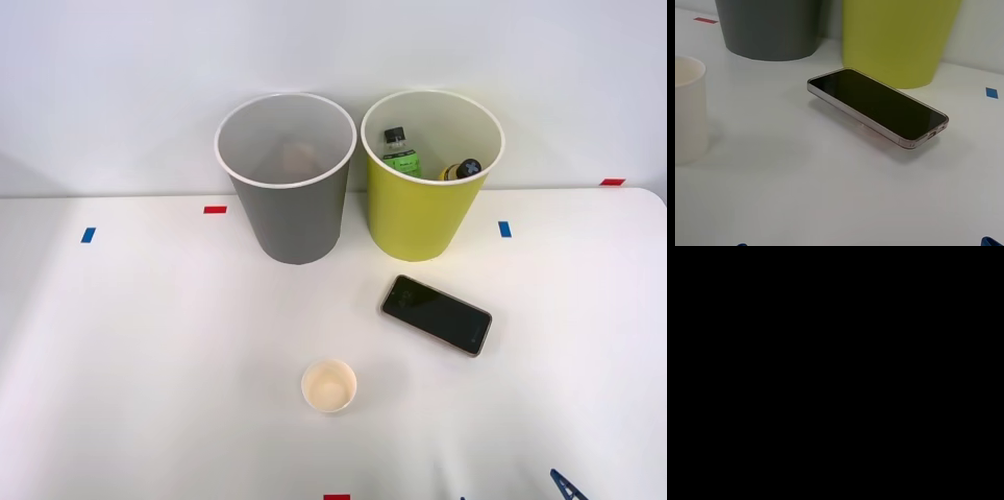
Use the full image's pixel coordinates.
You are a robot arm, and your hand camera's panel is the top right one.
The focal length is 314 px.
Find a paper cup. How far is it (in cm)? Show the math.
Pixel: (687, 111)
Edges: (692, 57), (692, 161)
Size in pixels = 161 - 57 = 104 px
Real size ~ 9.8 cm
Distance from the camera = focal length * real size / size in pixels = 314 * 9.8 / 104 = 29.6 cm
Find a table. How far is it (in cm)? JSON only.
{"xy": [867, 223], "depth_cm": 26.6}
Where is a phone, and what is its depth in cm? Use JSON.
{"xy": [878, 106], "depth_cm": 35.0}
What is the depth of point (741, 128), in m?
0.350
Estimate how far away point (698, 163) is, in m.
0.297
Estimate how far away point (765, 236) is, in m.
0.242
